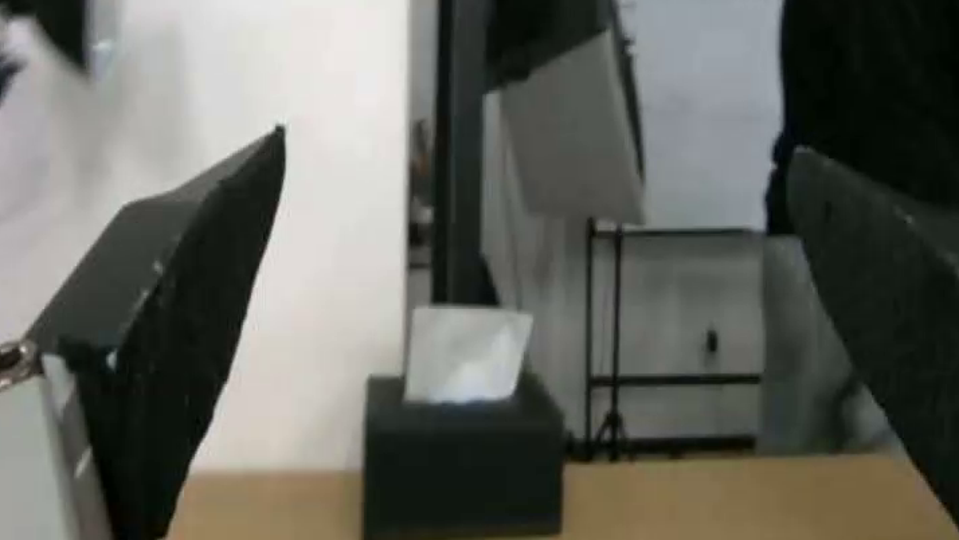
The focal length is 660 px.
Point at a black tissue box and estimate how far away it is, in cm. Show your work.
Pixel: (451, 469)
Edge pixels: (365, 460), (563, 455)
Size in pixels = √((563 - 365)² + (460 - 455)²) = 198 px
Actual size ≈ 19.5 cm
Depth = focal length · actual size / size in pixels = 660 · 19.5 / 198 = 65.0 cm
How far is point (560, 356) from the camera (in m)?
3.150
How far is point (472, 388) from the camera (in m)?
0.691
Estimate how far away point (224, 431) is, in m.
0.769
